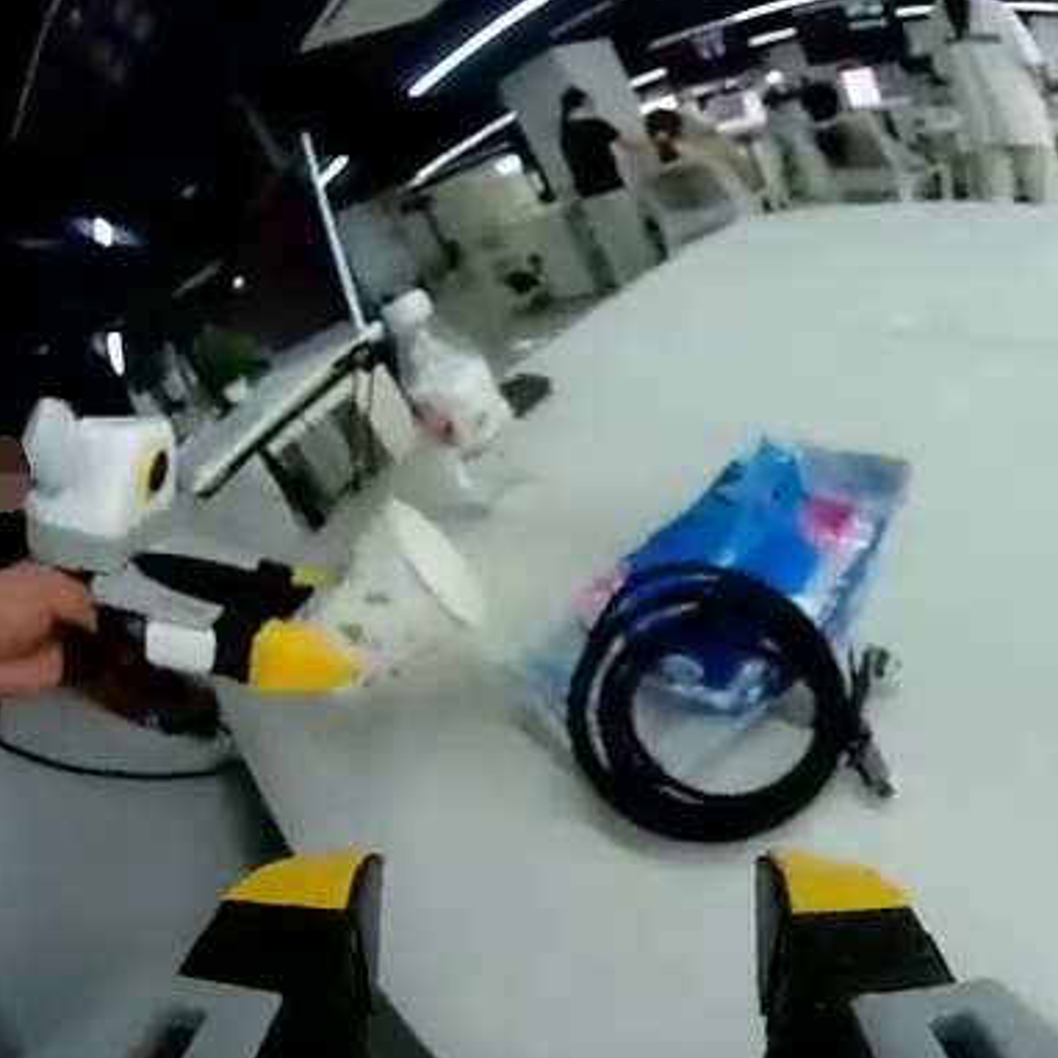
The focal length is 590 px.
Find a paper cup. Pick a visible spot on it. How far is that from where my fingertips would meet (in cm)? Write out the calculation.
Where the fingertips would meet: at (600, 817), depth: about 12.8 cm
Paper cup: at (405, 602), depth: about 24.9 cm
Forward = object depth - fingertip depth = 24.9 - 12.8 = 12.1 cm
Right of the fingertips: about -7.4 cm
Down from the fingertips: about -4.5 cm
Straight-line distance = sqrt(forward^2 + right^2 + down^2) = sqrt(12.1^2 + (-7.4)^2 + (-4.5)^2) = 14.9 cm
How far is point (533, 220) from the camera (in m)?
3.640
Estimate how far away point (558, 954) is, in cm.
18.7
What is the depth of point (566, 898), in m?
0.205
